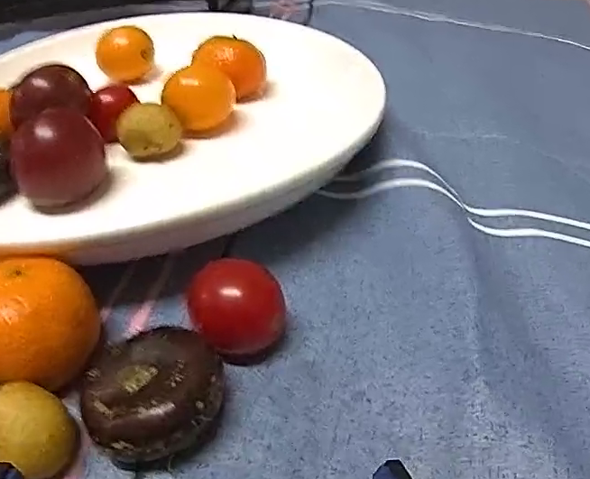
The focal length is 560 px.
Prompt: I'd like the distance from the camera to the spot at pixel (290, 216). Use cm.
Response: 23.0cm

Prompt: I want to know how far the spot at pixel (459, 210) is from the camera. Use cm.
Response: 22.5cm

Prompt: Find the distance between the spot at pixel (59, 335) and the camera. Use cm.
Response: 15.3cm

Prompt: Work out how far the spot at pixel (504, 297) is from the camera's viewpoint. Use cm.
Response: 19.1cm

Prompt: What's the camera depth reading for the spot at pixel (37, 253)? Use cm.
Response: 16.3cm

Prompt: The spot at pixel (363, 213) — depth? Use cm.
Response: 22.7cm

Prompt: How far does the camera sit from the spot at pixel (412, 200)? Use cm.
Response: 22.6cm

